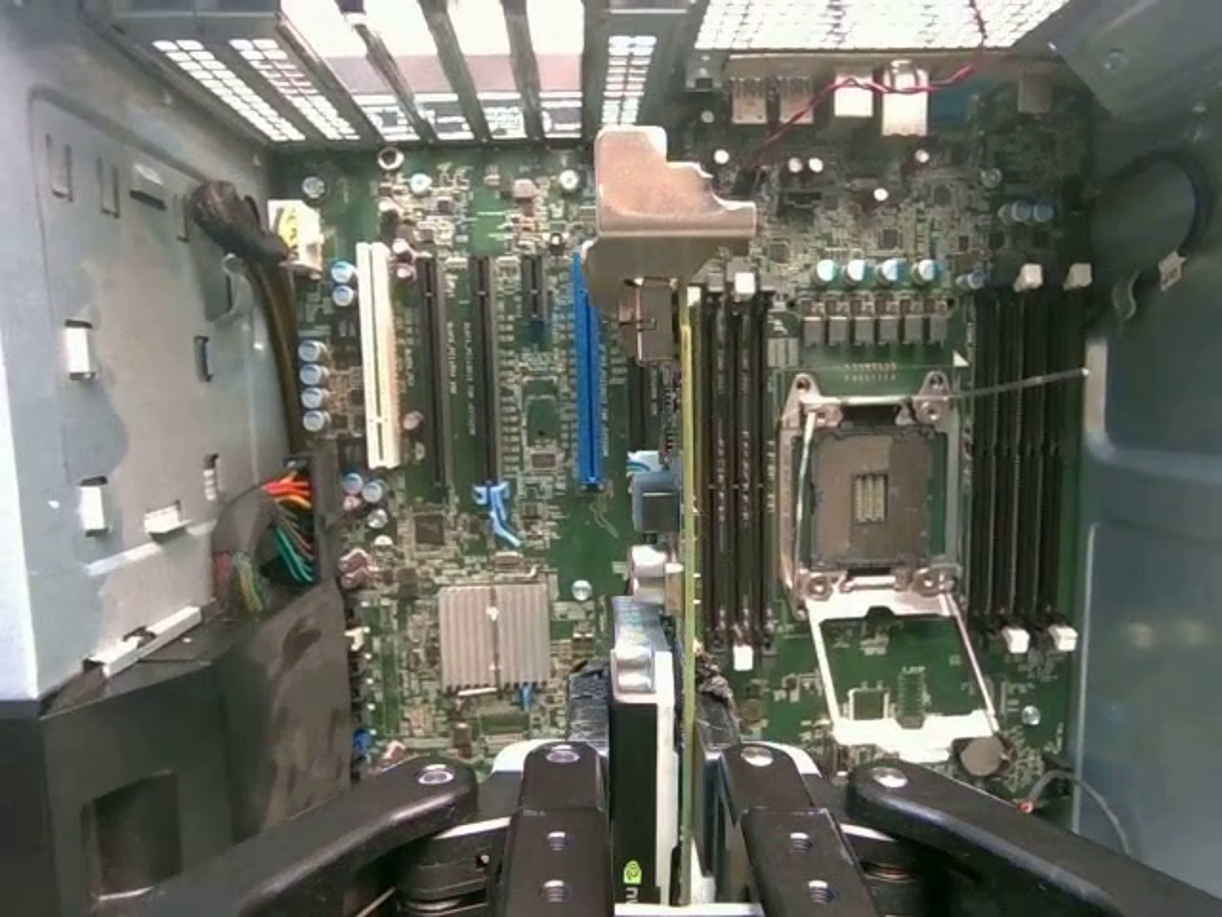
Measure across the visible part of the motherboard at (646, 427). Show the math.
True size ≈ 31.4 cm
Endpoints: (305, 416), (1074, 441)
Size in pixels = √((1074 − 305)² + (441 − 416)²) = 769 px
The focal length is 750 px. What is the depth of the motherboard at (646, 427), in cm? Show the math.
Distance = focal length × true size ÷ size in pixels = 750 × 31.4 ÷ 769 = 30.6 cm
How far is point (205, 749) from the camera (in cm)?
19.1
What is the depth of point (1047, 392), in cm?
30.8
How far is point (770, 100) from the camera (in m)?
0.284
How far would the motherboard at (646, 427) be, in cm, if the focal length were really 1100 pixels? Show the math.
Distance = focal length × true size ÷ size in pixels = 1100 × 31.4 ÷ 769 = 44.9 cm
